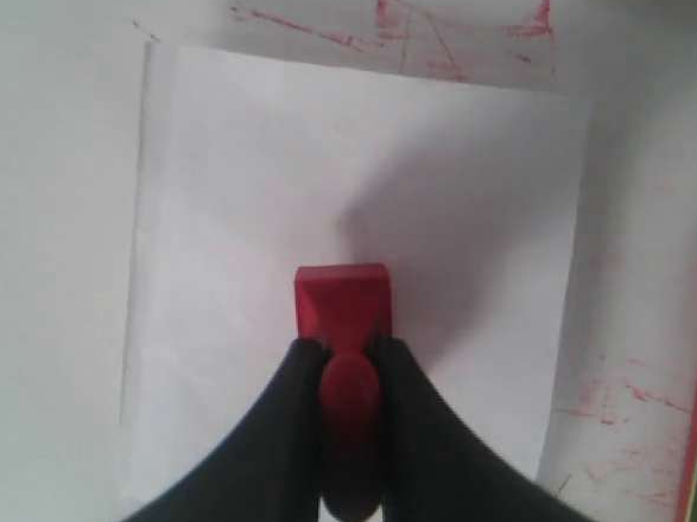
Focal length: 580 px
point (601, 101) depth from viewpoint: 6 inches
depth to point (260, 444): 3 inches
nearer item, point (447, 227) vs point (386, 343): Point (386, 343)
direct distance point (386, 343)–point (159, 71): 4 inches
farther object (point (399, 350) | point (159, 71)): Point (159, 71)
